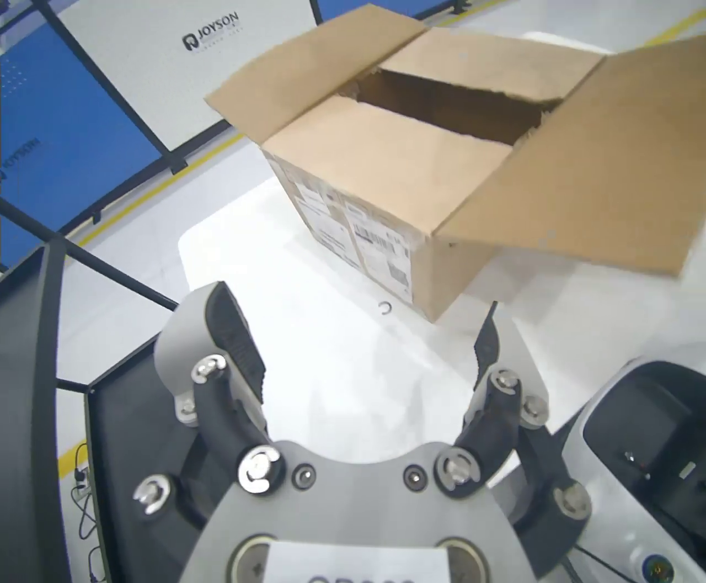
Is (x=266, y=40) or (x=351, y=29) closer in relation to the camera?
(x=351, y=29)

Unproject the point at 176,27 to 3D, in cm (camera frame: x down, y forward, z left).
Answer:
(-164.6, 148.5, 113.9)

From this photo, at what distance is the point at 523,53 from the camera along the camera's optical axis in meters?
0.27

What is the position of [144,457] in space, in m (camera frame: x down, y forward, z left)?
(0.376, 0.564, 0.485)

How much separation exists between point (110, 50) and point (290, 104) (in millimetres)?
2137

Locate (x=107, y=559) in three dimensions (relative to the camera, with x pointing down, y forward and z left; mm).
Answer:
(553, 469, 521)

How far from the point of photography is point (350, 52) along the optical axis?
333mm

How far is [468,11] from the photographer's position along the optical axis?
2.27 m

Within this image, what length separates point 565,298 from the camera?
0.29 m

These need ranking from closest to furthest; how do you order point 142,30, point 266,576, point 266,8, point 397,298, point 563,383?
1. point 266,576
2. point 563,383
3. point 397,298
4. point 142,30
5. point 266,8

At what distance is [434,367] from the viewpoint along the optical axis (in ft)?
0.96

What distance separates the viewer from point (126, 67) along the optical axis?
1.48 metres

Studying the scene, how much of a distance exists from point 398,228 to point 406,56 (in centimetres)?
27.9

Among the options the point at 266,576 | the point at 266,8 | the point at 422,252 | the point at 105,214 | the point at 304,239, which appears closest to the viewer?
the point at 266,576

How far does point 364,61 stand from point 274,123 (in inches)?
5.85

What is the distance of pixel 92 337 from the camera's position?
132.3cm

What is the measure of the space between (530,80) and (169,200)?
2224mm

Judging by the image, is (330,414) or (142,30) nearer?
(330,414)

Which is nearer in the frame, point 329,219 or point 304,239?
point 329,219

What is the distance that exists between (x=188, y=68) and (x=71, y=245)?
195.2cm

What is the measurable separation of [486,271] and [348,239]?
0.18 meters

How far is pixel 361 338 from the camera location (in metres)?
0.33

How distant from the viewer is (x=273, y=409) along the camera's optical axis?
31.1 cm
